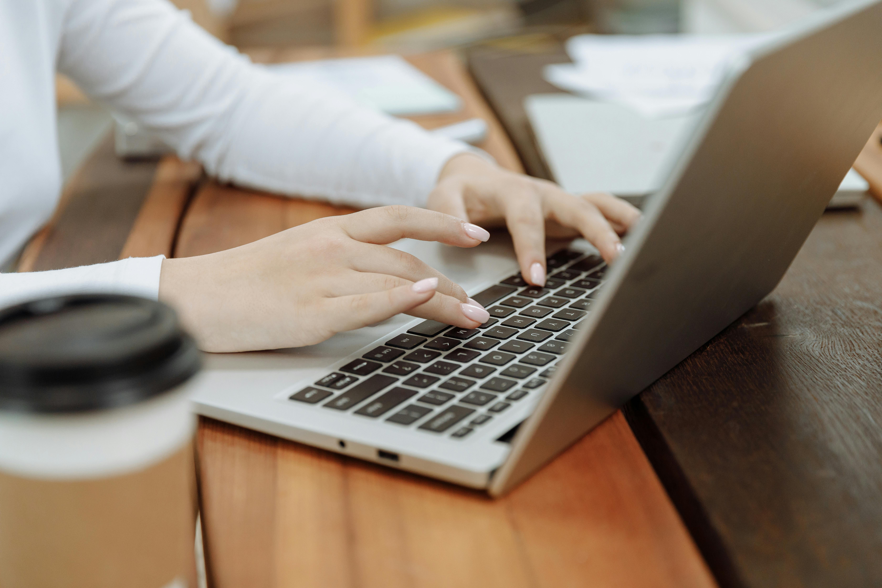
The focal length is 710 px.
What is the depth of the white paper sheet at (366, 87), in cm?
106.8
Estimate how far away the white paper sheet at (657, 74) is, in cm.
110.4
